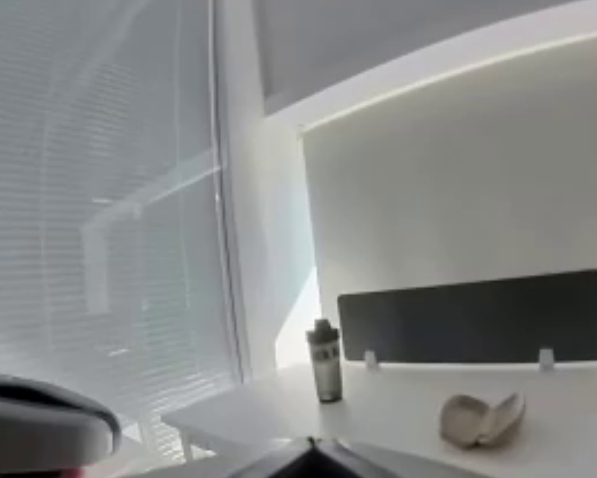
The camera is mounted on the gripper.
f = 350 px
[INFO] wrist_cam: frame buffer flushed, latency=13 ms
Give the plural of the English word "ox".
Oxen

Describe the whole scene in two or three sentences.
A white desk stands in a bright corner beside a glass panel with blinds, with a pale shade behind it. On the desk are a tumbler with a dark lid and an open, beige, shell-like object, and a dark divider panel runs along the back. Parts of what seems to be the gripper show at the bottom edge.

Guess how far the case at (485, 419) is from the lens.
It's 546 mm away.

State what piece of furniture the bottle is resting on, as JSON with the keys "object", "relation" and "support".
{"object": "bottle", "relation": "on", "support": "table"}

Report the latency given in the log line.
The logged latency is 13 ms.

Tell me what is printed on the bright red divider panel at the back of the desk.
The divider panel at the back of the desk is dark grey or black, not bright red, and no print can be seen on it.

